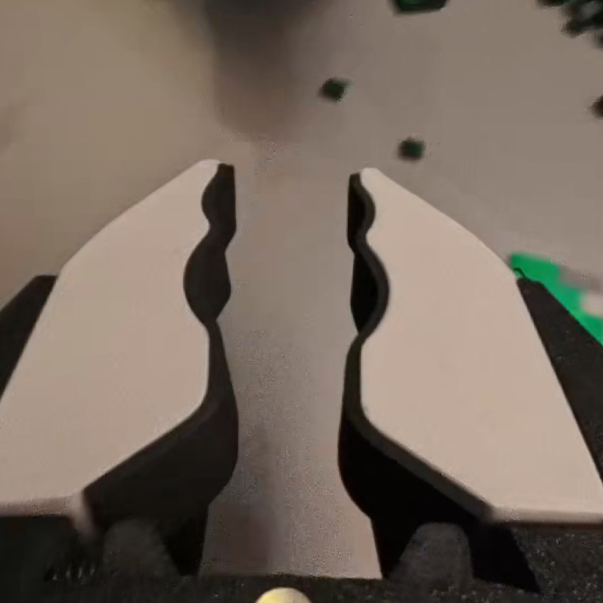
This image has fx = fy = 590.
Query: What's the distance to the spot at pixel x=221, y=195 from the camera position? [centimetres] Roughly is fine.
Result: Relative to the camera, the spot at pixel x=221, y=195 sits at a depth of 12 cm.
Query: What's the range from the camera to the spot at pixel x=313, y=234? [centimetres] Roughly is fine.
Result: From the viewpoint of this photo, the spot at pixel x=313, y=234 is 22 cm away.
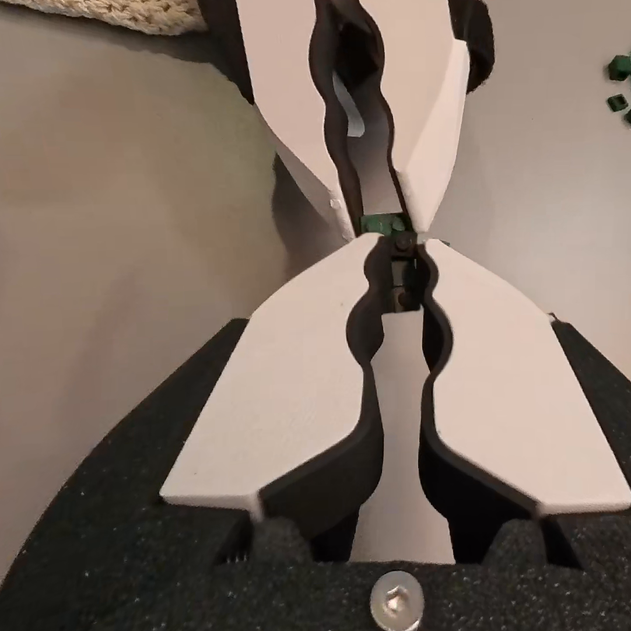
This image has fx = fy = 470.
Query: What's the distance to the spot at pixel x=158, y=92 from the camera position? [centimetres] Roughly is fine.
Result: Relative to the camera, the spot at pixel x=158, y=92 sits at a depth of 23 cm.
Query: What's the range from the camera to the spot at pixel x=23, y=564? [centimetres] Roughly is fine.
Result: From the viewpoint of this photo, the spot at pixel x=23, y=564 is 7 cm away.
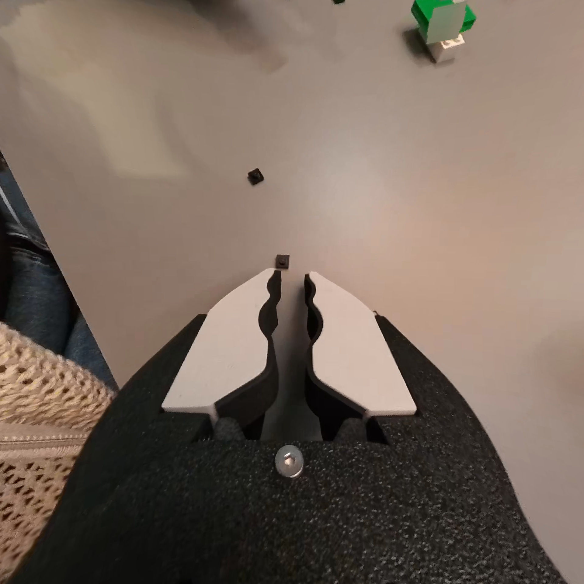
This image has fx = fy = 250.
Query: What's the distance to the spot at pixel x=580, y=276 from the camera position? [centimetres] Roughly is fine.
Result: Relative to the camera, the spot at pixel x=580, y=276 sits at a depth of 15 cm.
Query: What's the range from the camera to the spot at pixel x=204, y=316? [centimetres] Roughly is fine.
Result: From the viewpoint of this photo, the spot at pixel x=204, y=316 is 9 cm away.
